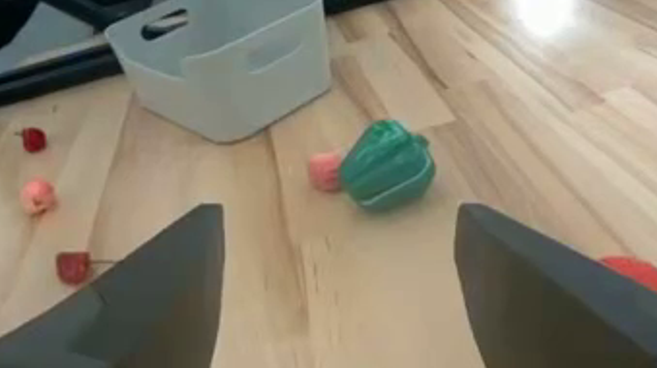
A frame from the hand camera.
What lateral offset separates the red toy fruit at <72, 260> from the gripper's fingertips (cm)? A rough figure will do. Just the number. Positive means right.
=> -15
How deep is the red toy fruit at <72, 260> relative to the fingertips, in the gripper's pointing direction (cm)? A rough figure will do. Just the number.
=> 24
